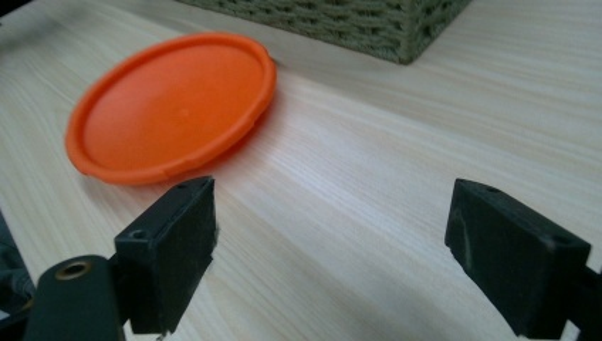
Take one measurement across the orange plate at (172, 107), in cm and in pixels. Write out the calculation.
Actual size ≈ 14.6 cm
Edges: (70, 158), (271, 58)
Apparent size = √((271 - 70)² + (158 - 58)²) = 225 px
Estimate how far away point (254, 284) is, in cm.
14.4
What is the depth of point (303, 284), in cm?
13.9
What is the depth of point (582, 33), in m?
0.192
